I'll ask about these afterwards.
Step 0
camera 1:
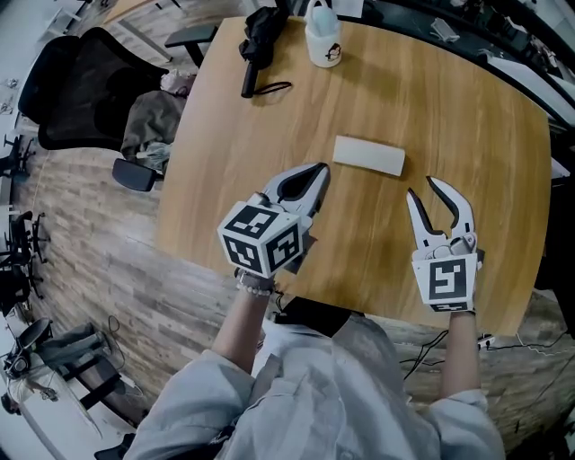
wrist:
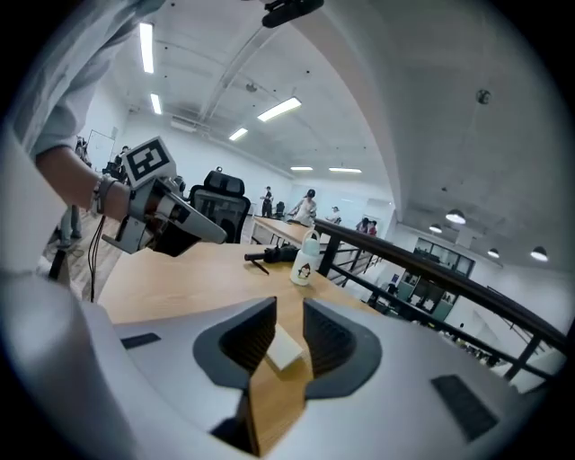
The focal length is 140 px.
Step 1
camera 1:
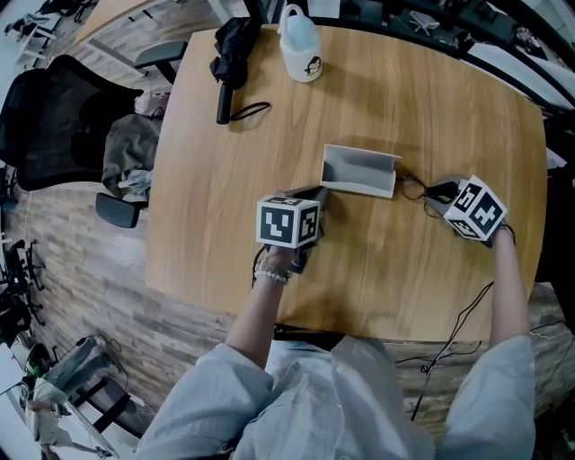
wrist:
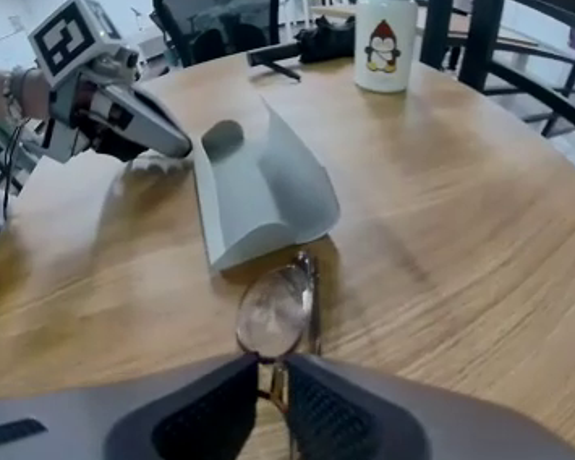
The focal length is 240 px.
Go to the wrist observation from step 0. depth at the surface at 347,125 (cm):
289
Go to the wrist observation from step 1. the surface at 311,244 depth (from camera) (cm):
18
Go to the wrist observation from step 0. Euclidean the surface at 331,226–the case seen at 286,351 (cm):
69
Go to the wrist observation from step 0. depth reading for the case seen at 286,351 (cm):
22
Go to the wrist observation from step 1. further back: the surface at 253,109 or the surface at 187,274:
surface at 253,109
